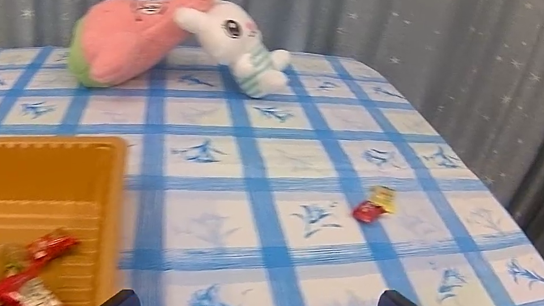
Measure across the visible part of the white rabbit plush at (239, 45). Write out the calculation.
True size ≈ 16.1 cm
Endpoints: (206, 11), (282, 89)
Apparent size = √((282 - 206)² + (89 - 11)²) = 109 px
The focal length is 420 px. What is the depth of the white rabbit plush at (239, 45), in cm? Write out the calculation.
Depth = focal length · true size / apparent size = 420 · 16.1 / 109 = 62.0 cm
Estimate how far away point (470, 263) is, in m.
0.431
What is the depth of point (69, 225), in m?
0.390
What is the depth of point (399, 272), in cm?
40.9
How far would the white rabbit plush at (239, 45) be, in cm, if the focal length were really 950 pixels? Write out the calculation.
Depth = focal length · true size / apparent size = 950 · 16.1 / 109 = 140.3 cm
